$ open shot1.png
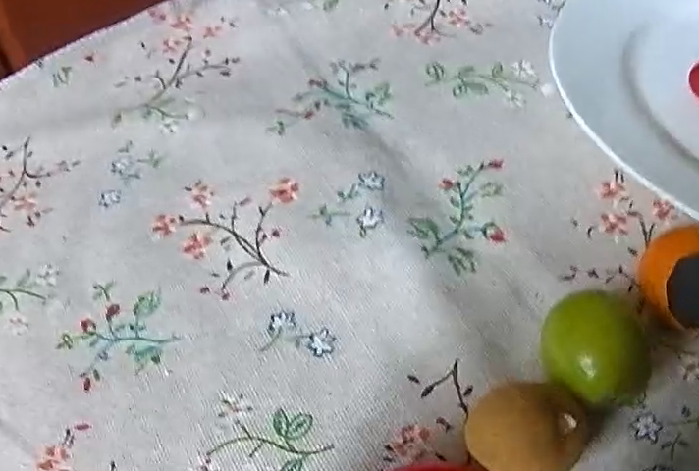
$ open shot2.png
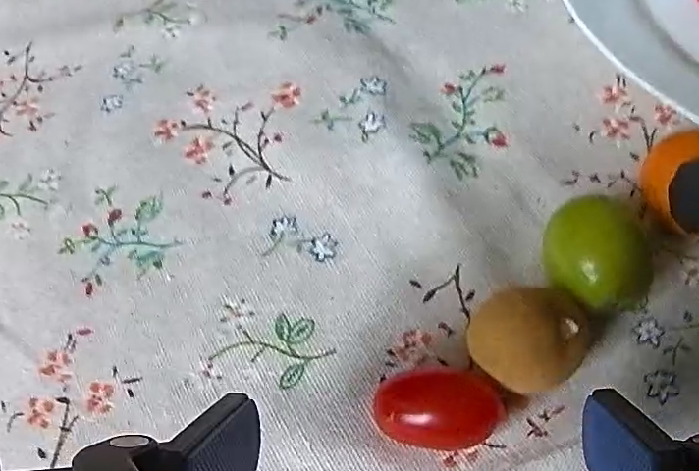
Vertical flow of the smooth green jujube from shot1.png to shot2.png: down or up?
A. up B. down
A. up
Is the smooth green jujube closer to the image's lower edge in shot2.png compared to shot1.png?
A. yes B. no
B. no
